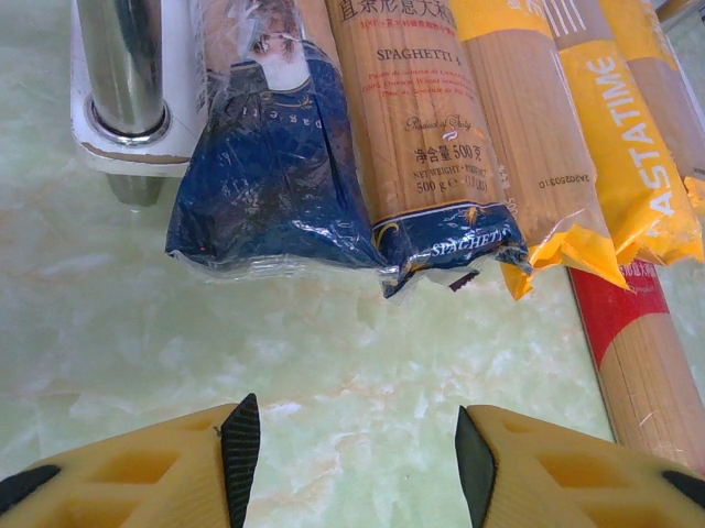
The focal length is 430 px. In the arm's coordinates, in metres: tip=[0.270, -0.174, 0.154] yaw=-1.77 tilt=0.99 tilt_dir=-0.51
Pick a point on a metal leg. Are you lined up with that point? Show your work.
Metal leg: pixel (121, 66)
Where the gripper would land if lowered vertically: (238, 425)
Error right in the picture ~ -0.069 m
Error up in the picture ~ 0.103 m
Picture right, in the arm's axes = (cos(yaw), sin(yaw)) = (cos(-1.77), sin(-1.77)) = (-0.198, -0.980)
Picture up, in the arm's axes = (-sin(yaw), cos(yaw)) = (0.980, -0.198)
Move = error right * picture right + error up * picture up = -0.069 * (-0.198, -0.980) + 0.103 * (0.980, -0.198) = (0.115, 0.047) m
Goal = tip + move = (0.270, -0.174) + (0.115, 0.047) = (0.385, -0.127) m
Distance to move = sqrt(0.115**2 + 0.047**2) = 0.124 m
Lined up (within 0.02 m)? 0.124 >= 0.02, so no
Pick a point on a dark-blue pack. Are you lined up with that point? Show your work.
Dark-blue pack: pixel (275, 176)
Where the gripper would land if lowered vertically: (238, 425)
Error right in the picture ~ -0.015 m (as if seen from straight overhead; perspective puts the point's pixel right of the landing spot)
Error up in the picture ~ 0.078 m
Picture right, in the arm's axes = (cos(yaw), sin(yaw)) = (cos(-1.77), sin(-1.77)) = (-0.198, -0.980)
Picture up, in the arm's axes = (-sin(yaw), cos(yaw)) = (0.980, -0.198)
Move = error right * picture right + error up * picture up = -0.015 * (-0.198, -0.980) + 0.078 * (0.980, -0.198) = (0.079, -0.001) m
Goal = tip + move = (0.270, -0.174) + (0.079, -0.001) = (0.349, -0.175) m
Distance to move = sqrt(0.079**2 + (-0.001)**2) = 0.079 m
Lined up (within 0.02 m)? 0.079 >= 0.02, so no
